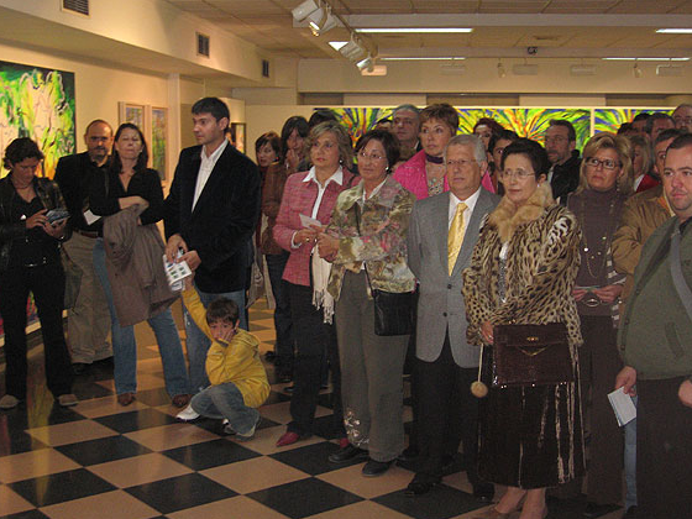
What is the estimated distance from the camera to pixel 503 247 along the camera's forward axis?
10.6ft

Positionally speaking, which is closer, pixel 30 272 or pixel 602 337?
pixel 602 337

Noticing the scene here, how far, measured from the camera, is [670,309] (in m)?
2.56

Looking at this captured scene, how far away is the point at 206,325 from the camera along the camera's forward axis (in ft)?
15.8

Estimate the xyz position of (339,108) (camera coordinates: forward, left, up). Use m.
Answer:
(12.96, 0.11, 2.48)

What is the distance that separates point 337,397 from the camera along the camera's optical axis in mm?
4657

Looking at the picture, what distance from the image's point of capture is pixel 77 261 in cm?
612

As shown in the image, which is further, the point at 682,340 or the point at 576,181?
the point at 576,181

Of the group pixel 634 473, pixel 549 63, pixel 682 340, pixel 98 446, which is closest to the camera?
pixel 682 340

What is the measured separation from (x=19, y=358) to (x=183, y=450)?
1.50 meters

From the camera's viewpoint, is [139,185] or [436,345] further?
[139,185]

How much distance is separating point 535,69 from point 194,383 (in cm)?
978

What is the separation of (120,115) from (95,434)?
5.72 m

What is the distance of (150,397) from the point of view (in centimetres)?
541

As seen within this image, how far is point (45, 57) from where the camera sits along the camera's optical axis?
309 inches

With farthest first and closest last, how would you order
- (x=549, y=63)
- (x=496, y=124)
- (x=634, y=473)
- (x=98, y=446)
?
(x=549, y=63), (x=496, y=124), (x=98, y=446), (x=634, y=473)

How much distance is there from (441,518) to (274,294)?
8.68 feet

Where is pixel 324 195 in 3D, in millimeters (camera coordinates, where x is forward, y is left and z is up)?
(4345, 118, 349)

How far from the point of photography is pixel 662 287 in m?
2.59

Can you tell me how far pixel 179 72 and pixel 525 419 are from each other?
9280 millimetres

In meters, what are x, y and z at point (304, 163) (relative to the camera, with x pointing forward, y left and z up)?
(5.38, 0.28, 0.65)

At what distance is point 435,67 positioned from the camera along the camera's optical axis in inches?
616

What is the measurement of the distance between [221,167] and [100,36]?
3408mm
